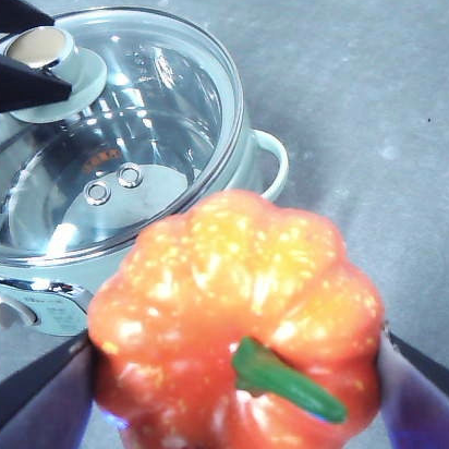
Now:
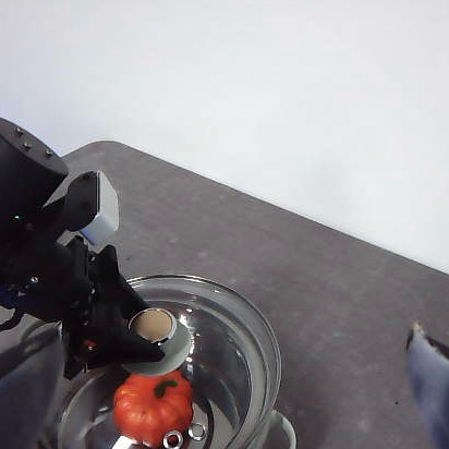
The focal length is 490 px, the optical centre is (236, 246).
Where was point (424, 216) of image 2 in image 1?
out of view
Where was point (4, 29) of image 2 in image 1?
out of view
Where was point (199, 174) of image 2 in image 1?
out of view
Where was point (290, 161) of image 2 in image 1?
out of view
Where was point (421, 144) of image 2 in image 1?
out of view
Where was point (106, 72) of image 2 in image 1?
out of view
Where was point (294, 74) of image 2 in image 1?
out of view
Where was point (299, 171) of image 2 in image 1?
out of view
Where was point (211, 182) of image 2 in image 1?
out of view
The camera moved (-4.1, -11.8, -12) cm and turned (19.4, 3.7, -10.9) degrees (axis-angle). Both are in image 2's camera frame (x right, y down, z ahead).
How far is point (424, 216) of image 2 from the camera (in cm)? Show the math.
Match in image 1: out of view, so can't triangulate
Estimated depth ~ 79.2 cm
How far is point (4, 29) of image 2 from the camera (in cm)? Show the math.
Match in image 1: out of view, so can't triangulate
Estimated depth ~ 110.3 cm
